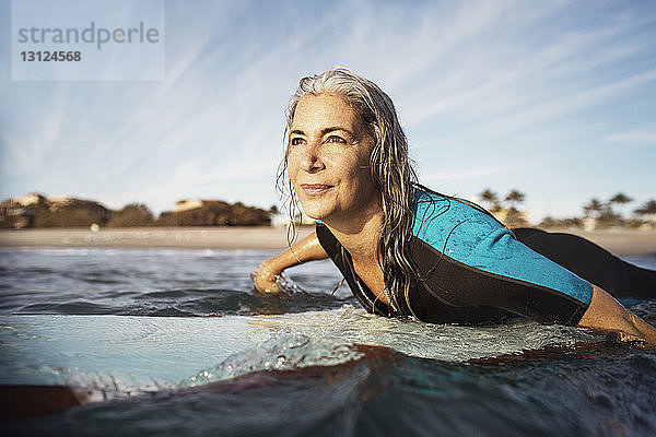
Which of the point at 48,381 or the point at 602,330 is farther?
the point at 602,330

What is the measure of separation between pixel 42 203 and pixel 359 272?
61.9 ft

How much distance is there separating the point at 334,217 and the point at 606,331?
1.19m

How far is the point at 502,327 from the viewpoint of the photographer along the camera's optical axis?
6.98 ft

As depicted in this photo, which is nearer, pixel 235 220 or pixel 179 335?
pixel 179 335

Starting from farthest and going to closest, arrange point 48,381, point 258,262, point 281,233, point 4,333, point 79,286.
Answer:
point 281,233 → point 258,262 → point 79,286 → point 4,333 → point 48,381

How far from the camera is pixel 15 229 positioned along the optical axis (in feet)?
50.4

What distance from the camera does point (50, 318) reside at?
1.87 meters

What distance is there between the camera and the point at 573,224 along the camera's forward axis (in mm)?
21422

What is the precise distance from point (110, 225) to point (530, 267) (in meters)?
18.4

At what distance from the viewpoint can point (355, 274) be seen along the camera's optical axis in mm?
2291

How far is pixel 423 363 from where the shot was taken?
141cm

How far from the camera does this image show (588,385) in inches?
52.8

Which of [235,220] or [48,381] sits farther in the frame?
[235,220]

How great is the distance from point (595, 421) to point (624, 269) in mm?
2216

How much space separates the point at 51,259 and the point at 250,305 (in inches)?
265

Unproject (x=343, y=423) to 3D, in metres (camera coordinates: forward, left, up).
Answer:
(0.96, -0.04, -0.45)

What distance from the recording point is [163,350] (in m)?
1.44

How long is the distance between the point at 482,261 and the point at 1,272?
6.22m

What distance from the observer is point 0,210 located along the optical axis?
14.3 metres

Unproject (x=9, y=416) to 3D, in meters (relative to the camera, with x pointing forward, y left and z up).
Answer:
(0.93, 0.68, -0.42)

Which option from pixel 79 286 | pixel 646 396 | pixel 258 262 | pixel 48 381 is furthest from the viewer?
pixel 258 262

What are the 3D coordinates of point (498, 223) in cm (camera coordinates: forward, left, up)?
(192, -75, -2)
